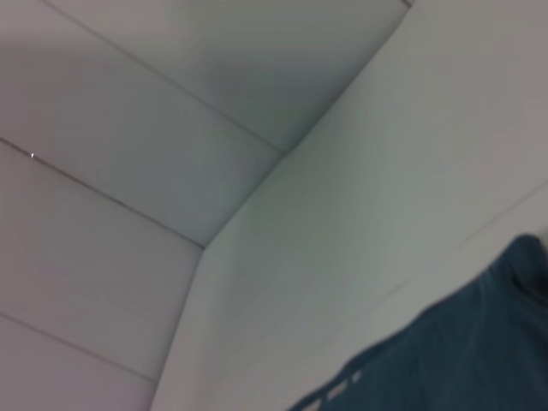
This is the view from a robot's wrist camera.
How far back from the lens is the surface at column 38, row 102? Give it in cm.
107.9 cm
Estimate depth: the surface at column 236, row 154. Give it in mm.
1122 mm
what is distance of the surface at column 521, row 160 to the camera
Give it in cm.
43.4 cm
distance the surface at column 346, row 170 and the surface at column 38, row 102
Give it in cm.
69.1 cm
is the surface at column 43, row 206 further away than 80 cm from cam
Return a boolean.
true
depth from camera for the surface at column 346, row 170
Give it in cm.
76.6 cm
